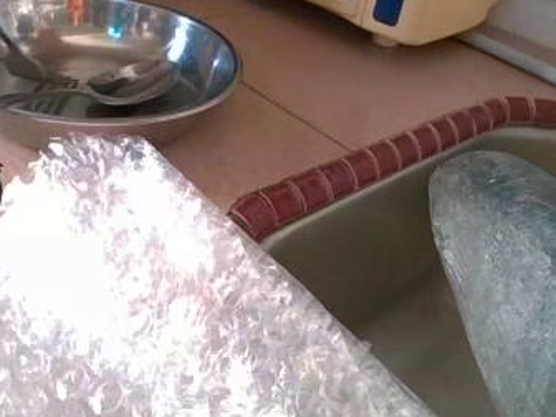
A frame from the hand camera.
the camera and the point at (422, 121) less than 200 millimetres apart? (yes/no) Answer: No.
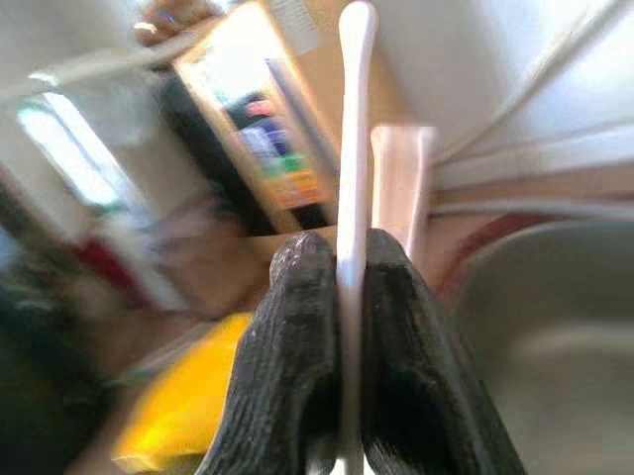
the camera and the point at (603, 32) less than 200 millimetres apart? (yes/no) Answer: No.
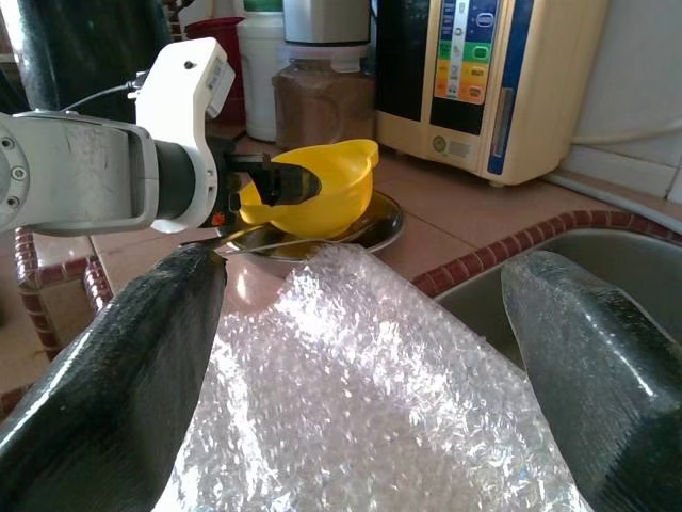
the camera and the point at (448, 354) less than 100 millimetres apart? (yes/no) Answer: No.
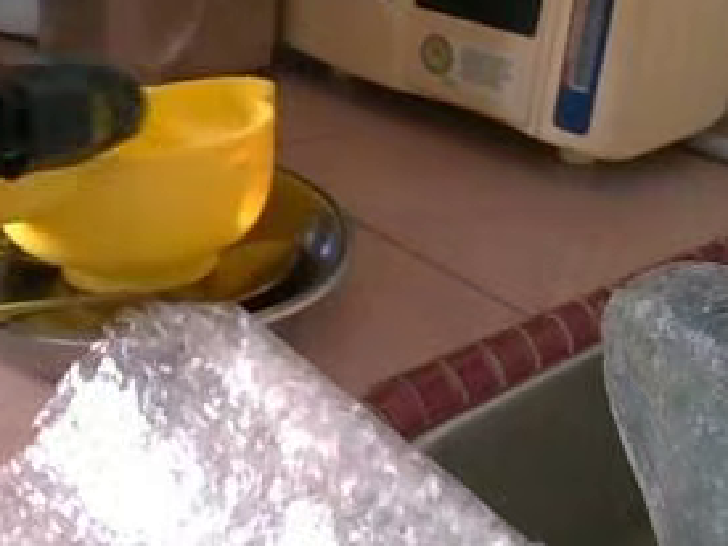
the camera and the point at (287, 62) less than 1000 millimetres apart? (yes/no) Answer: Yes.
